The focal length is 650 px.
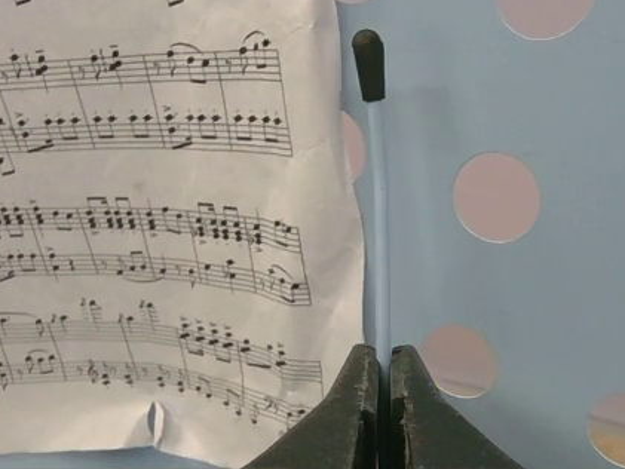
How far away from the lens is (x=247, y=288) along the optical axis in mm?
202

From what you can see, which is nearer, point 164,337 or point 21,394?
point 164,337

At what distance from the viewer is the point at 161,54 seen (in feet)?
0.62

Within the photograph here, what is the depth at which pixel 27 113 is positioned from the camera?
0.21 metres

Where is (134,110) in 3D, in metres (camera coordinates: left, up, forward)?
(0.051, 0.035, 0.198)

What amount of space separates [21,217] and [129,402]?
0.244ft

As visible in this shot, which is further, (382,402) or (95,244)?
(95,244)

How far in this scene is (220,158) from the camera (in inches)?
7.53

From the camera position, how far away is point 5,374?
25.0cm

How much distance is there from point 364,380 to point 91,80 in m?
0.13

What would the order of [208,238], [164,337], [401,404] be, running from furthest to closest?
[164,337], [208,238], [401,404]

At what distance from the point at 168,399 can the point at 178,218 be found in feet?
0.23

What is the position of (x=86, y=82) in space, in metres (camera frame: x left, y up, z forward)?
(0.064, 0.043, 0.198)

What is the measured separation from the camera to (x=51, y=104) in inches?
8.02

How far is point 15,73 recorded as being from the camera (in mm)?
203

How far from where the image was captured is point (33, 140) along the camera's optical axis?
8.27 inches

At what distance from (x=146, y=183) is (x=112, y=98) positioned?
0.03 meters

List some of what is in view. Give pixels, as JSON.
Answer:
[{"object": "holder wire", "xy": [376, 221]}]
